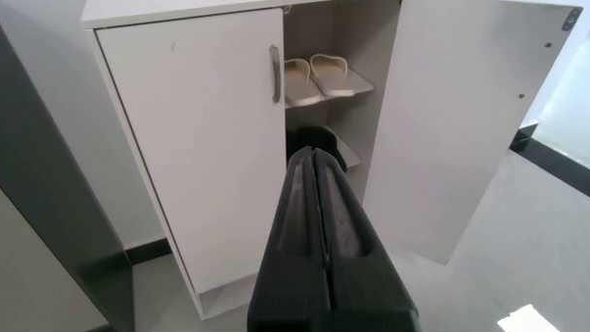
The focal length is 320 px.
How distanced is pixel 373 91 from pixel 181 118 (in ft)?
1.344

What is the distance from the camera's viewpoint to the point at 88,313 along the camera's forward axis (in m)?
0.673

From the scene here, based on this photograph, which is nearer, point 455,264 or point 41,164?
point 41,164

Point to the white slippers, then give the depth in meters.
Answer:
(328, 79), 0.703 meters

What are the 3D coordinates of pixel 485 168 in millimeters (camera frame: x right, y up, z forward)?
(382, -6, 647)

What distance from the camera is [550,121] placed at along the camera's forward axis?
150.0 cm

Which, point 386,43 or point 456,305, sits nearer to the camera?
point 386,43

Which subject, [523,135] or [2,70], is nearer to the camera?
[2,70]

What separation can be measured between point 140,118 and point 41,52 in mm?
316

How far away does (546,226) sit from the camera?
1108 mm

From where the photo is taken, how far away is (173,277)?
36.95 inches

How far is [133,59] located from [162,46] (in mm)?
43

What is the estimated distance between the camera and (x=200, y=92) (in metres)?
0.497

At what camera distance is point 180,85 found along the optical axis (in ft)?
1.574

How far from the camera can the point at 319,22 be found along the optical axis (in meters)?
0.785

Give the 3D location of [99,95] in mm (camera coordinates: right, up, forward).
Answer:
(-427, 154, 683)

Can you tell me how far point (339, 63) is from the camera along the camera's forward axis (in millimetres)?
730

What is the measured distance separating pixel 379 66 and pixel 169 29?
416 mm
